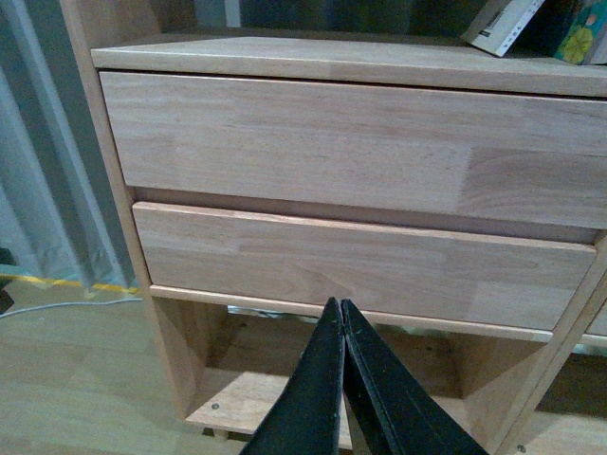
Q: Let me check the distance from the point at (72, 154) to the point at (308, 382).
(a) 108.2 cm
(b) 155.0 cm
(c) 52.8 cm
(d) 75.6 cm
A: a
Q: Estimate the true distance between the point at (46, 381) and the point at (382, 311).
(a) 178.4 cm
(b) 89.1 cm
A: b
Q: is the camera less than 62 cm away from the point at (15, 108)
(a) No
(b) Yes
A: a
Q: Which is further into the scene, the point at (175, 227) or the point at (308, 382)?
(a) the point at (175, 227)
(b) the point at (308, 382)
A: a
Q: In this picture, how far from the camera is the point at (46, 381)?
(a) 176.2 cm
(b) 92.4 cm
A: b
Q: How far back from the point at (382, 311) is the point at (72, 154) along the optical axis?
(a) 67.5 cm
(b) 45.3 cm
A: b
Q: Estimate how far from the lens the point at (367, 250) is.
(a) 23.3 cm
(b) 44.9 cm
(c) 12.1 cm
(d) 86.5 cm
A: b
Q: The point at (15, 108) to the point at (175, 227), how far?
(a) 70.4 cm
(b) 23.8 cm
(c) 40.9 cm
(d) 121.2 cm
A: a
